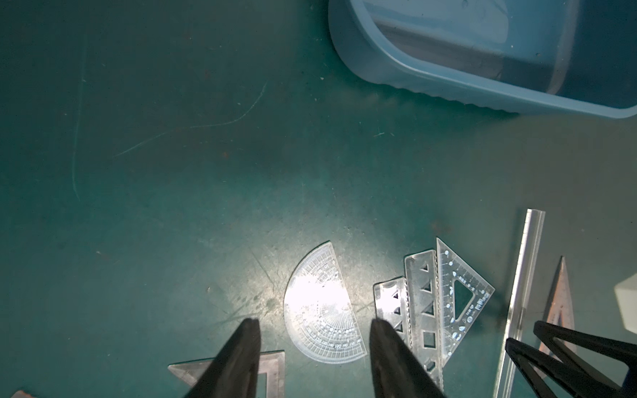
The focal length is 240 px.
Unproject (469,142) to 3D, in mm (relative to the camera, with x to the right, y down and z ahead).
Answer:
(134, -46, 214)

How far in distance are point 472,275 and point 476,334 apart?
0.061m

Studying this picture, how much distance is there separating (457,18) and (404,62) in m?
0.123

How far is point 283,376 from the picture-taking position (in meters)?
0.203

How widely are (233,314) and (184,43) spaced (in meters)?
0.181

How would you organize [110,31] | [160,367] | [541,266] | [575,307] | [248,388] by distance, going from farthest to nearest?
1. [575,307]
2. [541,266]
3. [160,367]
4. [110,31]
5. [248,388]

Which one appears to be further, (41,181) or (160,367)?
(160,367)

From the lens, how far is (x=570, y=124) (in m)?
0.238

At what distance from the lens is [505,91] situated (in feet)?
0.449

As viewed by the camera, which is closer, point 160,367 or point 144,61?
point 144,61

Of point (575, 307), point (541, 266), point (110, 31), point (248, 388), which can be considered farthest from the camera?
point (575, 307)

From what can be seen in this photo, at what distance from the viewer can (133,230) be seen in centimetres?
16.3

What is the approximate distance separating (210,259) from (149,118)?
3.85 inches

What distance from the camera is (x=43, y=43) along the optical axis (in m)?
0.139

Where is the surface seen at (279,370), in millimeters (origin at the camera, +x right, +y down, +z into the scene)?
(-33, 133, 201)

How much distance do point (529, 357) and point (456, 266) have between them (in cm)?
9.2

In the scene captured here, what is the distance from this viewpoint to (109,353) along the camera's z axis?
17.0cm

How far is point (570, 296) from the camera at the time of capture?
26.9cm

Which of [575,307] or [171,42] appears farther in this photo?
[575,307]

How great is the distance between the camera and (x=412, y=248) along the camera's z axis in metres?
0.215

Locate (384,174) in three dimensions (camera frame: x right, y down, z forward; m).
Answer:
(0.054, -0.019, 0.200)

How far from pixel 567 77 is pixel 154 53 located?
32.6cm

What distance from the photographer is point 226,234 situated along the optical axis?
177 millimetres
